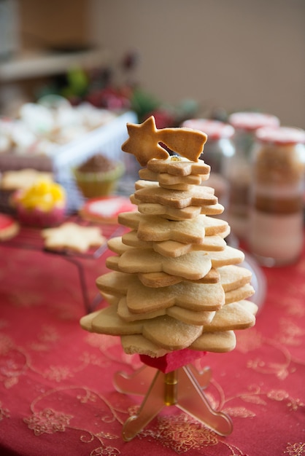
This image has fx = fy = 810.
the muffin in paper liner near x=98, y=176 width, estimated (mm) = 68
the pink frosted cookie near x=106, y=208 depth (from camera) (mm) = 1039
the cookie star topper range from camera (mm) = 715
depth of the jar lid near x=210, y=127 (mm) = 1054
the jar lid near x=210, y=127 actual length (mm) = 66
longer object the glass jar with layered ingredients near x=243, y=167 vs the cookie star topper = glass jar with layered ingredients
